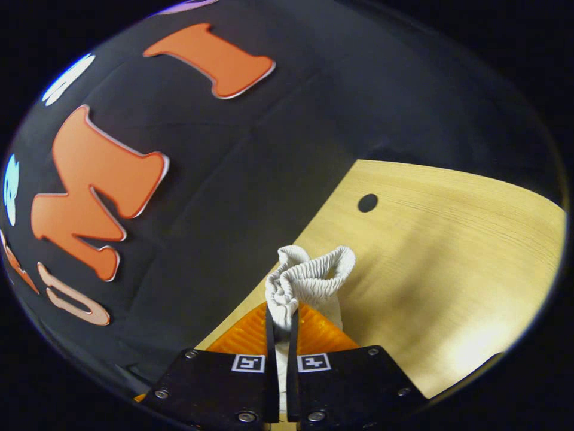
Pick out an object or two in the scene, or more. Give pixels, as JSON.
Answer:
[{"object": "trousers", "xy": [310, 272]}]

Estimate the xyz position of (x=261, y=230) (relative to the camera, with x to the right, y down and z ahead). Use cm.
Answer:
(-6.3, 4.3, 47.2)

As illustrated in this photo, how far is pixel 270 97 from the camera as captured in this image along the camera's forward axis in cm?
36.8

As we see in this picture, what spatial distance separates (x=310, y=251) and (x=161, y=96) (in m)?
0.52

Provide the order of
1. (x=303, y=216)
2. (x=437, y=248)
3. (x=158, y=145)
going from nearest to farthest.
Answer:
(x=437, y=248)
(x=158, y=145)
(x=303, y=216)

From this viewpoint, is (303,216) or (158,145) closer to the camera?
(158,145)

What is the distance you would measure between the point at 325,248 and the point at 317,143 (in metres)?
0.31

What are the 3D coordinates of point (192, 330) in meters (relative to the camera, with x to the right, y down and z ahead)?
(-0.292, 0.409, 0.448)

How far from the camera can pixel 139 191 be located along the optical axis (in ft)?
0.95

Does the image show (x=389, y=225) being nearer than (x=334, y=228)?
Yes

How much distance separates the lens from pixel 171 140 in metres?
0.29

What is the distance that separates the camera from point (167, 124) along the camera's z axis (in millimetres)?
277

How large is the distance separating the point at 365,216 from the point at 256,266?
0.31m

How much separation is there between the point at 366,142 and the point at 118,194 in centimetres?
72.2

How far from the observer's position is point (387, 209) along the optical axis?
1.144 ft

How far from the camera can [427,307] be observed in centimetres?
17.9

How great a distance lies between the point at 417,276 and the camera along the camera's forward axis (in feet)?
0.73

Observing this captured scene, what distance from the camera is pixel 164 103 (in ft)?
0.83
